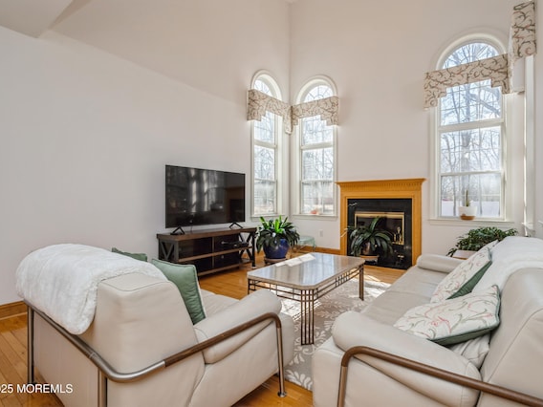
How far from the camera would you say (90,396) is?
1189mm

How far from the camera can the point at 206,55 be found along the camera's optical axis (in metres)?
4.52

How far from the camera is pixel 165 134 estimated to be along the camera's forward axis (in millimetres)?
4037

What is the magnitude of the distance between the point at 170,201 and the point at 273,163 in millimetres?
2570

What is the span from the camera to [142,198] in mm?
3788

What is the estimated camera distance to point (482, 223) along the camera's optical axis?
4.03m

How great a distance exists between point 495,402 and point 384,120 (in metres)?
4.73

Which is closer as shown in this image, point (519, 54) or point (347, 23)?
point (519, 54)

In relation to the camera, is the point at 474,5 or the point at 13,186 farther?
the point at 474,5

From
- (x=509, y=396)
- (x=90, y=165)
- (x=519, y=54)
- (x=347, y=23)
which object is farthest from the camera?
(x=347, y=23)

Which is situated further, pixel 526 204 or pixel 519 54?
pixel 526 204

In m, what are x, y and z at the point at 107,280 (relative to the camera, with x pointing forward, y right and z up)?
(1.10, -0.61, -0.29)

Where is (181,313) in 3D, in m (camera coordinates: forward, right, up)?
(1.15, -0.35, -0.43)

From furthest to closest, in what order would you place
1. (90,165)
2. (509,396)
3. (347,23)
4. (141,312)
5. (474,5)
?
(347,23)
(474,5)
(90,165)
(141,312)
(509,396)

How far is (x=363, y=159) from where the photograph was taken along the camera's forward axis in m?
5.14

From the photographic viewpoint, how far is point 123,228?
3.61 meters

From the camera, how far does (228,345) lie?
1303mm

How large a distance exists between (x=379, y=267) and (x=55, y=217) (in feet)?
14.6

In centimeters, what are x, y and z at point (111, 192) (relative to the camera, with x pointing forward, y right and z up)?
(350, -188, 13)

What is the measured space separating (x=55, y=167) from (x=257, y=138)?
326cm

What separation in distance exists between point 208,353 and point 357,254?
13.4ft

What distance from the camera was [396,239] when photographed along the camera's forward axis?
476 cm

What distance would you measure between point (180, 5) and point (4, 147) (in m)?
2.90
